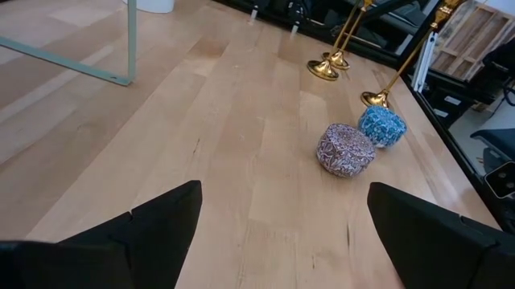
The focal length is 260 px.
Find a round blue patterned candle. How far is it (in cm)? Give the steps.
Position in the image: (381, 124)
Opposite edges: (366, 110), (397, 140)
Apparent span = √((397 - 366)² + (140 - 110)²) = 43 px
Actual span ≈ 6.2 cm
Distance = focal length × actual span / apparent span = 260 × 6.2 / 43 = 37.5 cm
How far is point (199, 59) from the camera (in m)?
0.409
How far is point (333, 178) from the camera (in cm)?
30.6
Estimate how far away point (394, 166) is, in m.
0.366
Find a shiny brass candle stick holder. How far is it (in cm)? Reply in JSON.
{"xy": [372, 99], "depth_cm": 49.0}
